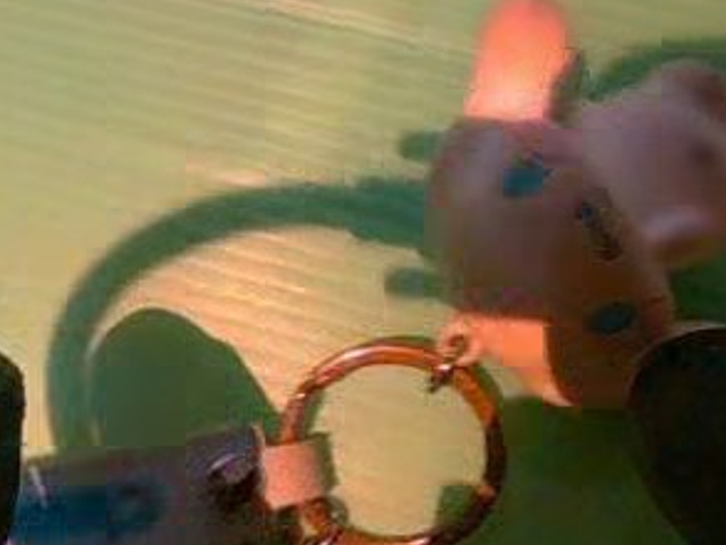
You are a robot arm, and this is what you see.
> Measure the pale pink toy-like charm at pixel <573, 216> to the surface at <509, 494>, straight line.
3.5 cm
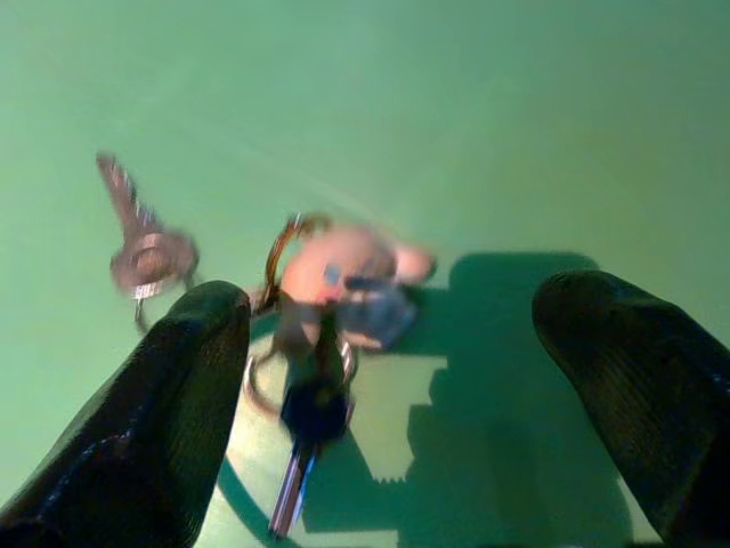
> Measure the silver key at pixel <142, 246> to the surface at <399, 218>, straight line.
8.3 cm
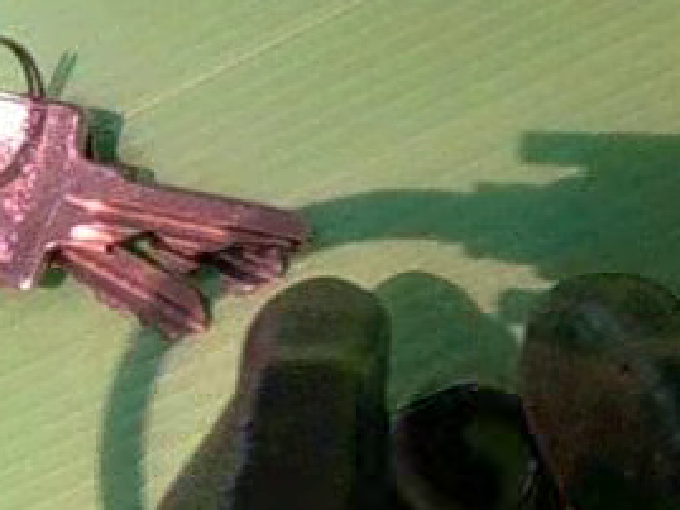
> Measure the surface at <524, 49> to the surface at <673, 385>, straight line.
6.6 cm
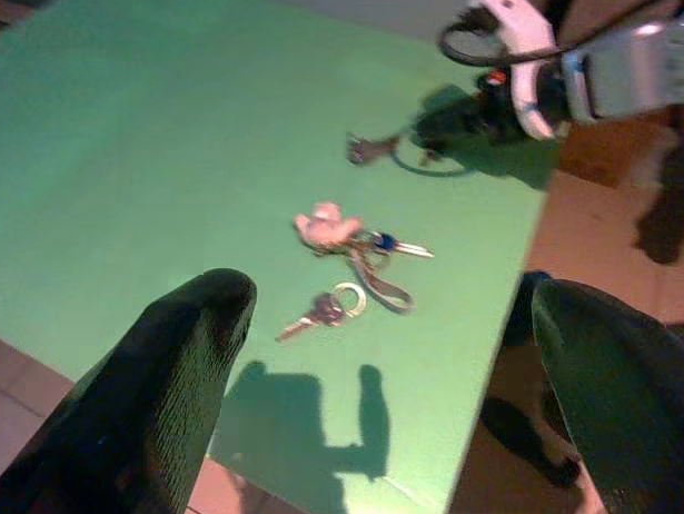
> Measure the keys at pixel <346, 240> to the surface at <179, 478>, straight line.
27.4 cm
